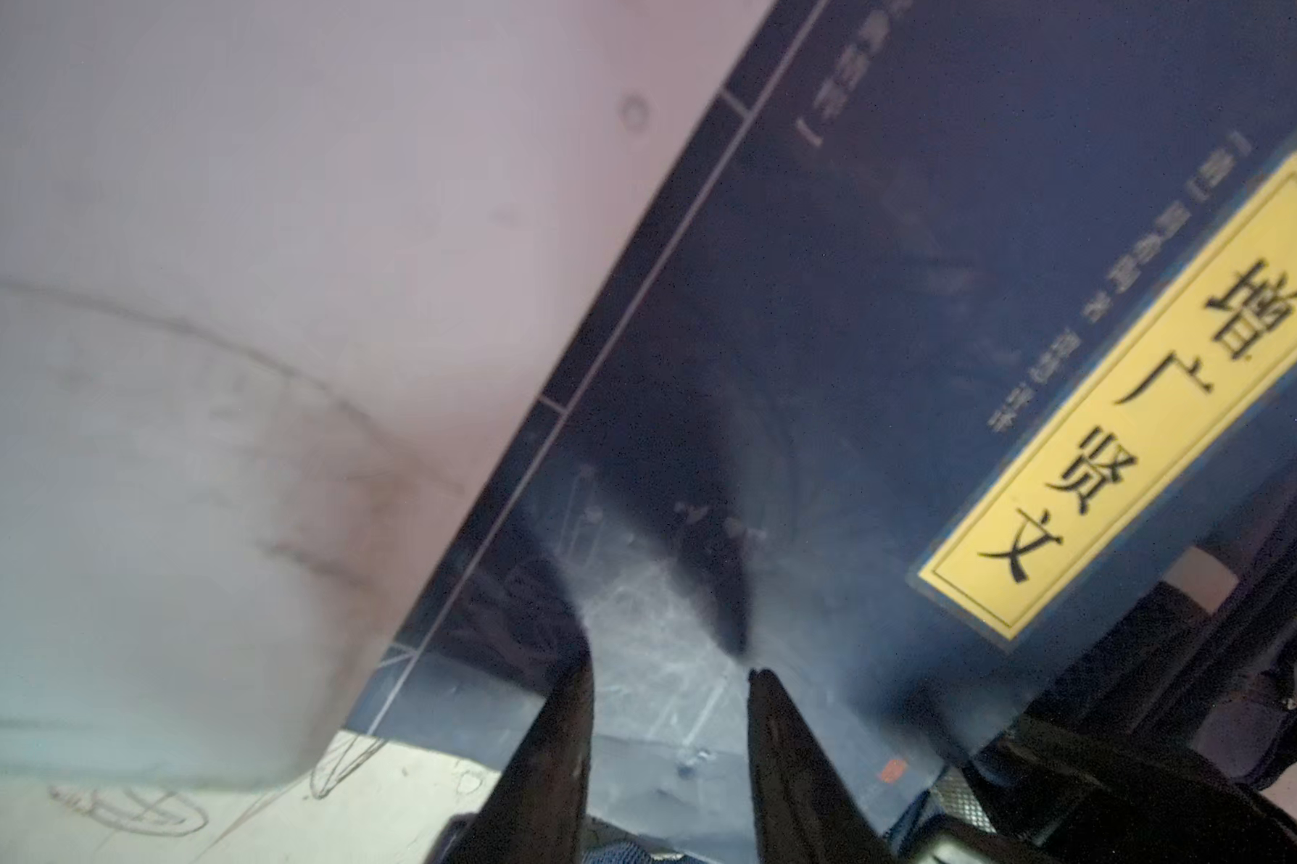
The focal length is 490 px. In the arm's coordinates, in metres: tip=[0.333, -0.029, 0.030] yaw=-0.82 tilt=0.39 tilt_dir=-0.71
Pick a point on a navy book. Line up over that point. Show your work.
Navy book: at (903, 333)
Going straight down, the gripper lands at: (664, 699)
Gap right in the picture ≈ 0.039 m
Gap up in the picture ≈ 0.065 m
Picture right, in the arm's axes = (cos(yaw), sin(yaw)) = (cos(-0.82), sin(-0.82)) = (0.682, -0.731)
Picture up, in the arm's axes = (-sin(yaw), cos(yaw)) = (0.731, 0.682)
Move = gap right × picture right + gap up × picture up = 0.039 × (0.682, -0.731) + 0.065 × (0.731, 0.682) = (0.074, 0.016) m
Target = tip + move = (0.333, -0.029) + (0.074, 0.016) = (0.407, -0.013) m
Distance to move = √(0.074² + 0.016²) = 0.076 m
Already lined up (within 0.02 m)? 0.076 ≥ 0.02, so no
